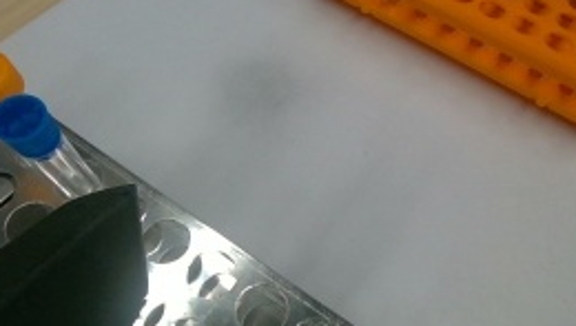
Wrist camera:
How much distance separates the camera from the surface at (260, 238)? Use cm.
About 26.7 cm.
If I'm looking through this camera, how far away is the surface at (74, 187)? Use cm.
About 20.1 cm.
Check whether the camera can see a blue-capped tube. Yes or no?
Yes.
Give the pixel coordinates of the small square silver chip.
No small square silver chip in view.
